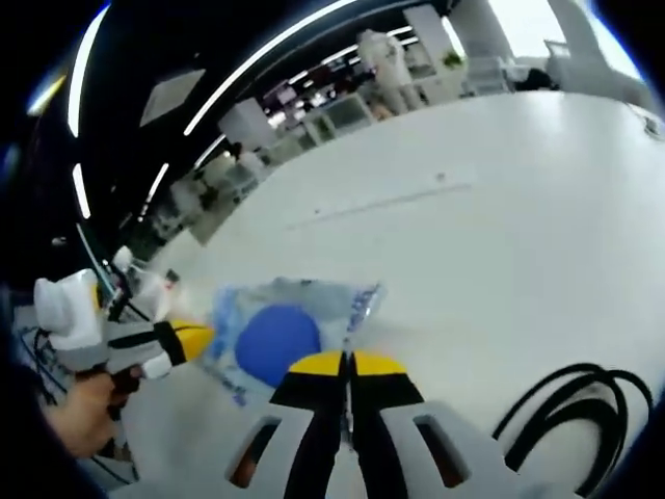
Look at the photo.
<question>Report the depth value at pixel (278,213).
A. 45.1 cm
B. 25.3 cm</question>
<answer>A</answer>
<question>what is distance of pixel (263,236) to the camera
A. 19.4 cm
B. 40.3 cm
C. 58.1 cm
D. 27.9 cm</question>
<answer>B</answer>
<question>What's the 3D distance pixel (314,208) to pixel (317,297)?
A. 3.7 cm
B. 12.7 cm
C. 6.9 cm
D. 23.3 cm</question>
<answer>D</answer>
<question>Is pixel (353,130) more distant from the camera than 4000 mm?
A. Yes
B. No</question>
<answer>B</answer>
